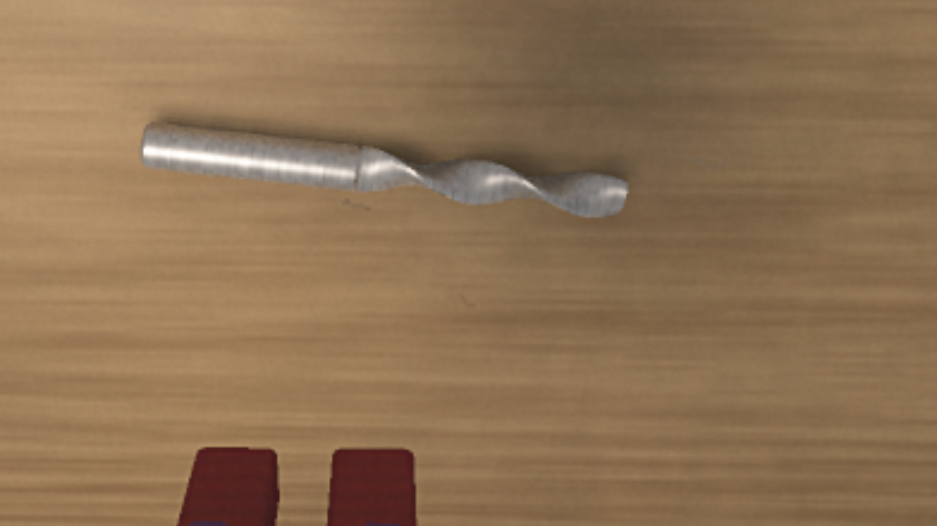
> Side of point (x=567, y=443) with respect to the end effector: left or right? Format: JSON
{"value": "right"}
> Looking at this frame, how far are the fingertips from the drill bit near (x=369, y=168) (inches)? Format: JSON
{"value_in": 3.9}
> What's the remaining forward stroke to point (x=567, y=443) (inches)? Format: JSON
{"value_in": 4.3}
